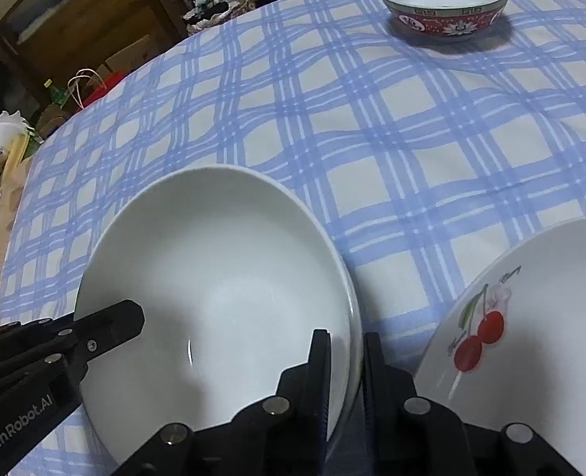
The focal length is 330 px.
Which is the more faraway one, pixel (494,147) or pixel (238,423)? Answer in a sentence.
It's pixel (494,147).
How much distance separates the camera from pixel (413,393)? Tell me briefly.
Maybe 0.08 meters.
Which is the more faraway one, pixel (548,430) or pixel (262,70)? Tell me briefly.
pixel (262,70)
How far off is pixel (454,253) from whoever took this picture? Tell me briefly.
About 0.15 meters from the camera.
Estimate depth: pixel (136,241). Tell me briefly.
0.15 meters, roughly.
